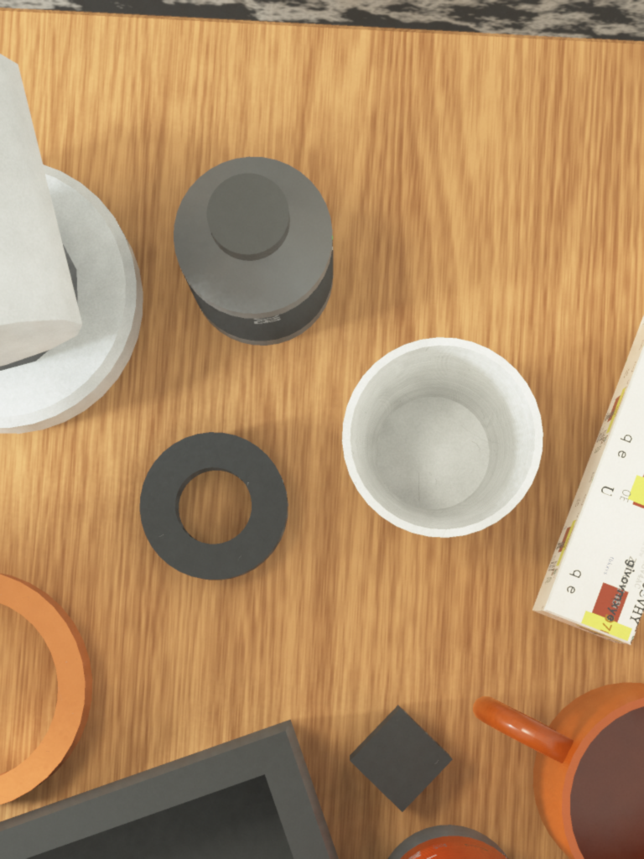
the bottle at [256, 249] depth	71 centimetres
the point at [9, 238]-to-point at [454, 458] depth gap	19 centimetres
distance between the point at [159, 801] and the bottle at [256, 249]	21 centimetres
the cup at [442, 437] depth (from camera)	83 centimetres
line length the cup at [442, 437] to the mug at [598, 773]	16 centimetres
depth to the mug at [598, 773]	81 centimetres
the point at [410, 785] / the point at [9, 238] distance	29 centimetres
